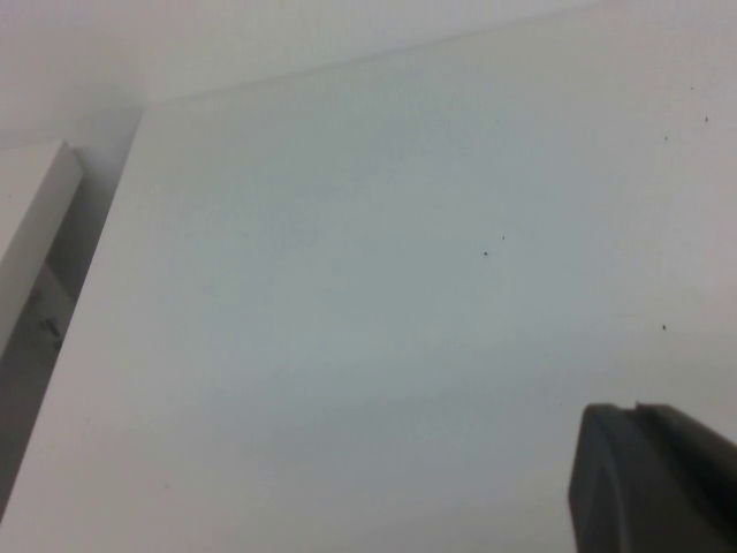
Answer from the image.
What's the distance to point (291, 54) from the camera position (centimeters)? Around 51.0 centimeters.
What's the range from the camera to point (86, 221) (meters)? Around 0.583 meters.
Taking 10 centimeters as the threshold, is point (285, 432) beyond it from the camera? Yes.
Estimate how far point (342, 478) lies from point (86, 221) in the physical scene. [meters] Around 0.411 meters.
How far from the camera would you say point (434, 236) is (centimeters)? Around 35.3 centimeters.
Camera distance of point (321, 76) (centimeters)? Around 50.8 centimeters.
